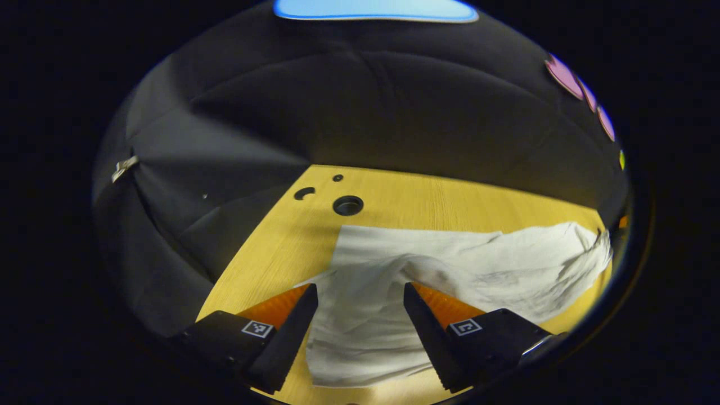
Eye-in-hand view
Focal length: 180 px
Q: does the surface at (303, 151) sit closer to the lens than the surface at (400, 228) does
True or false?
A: False.
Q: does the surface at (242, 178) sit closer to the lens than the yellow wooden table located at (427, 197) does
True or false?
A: False.
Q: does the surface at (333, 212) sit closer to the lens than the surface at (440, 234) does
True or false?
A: False.
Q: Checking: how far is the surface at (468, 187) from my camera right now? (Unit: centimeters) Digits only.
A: 32.9
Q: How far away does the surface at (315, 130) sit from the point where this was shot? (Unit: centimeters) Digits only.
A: 28.9
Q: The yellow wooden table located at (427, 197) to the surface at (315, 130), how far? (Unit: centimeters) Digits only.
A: 24.7
